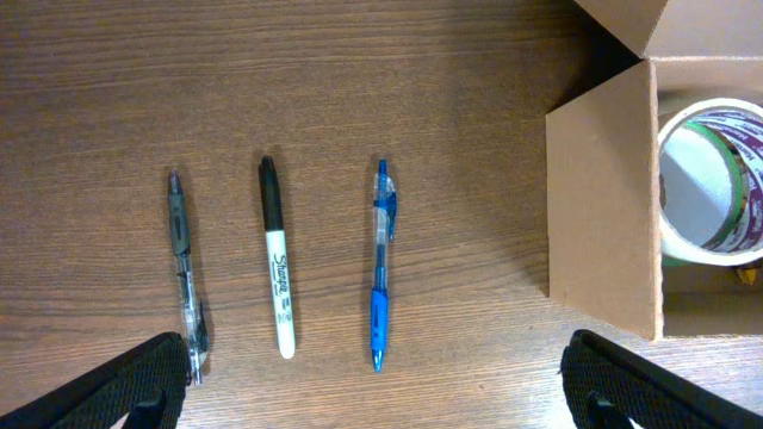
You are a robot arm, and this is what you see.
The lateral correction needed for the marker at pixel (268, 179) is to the left.
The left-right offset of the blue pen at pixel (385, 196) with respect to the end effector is three millimetres to the right.
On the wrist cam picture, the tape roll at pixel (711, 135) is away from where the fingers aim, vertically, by fifteen millimetres up.
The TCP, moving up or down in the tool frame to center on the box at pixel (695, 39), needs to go sixty-seven millimetres up.
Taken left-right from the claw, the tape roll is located one hundred ninety-eight millimetres to the right.
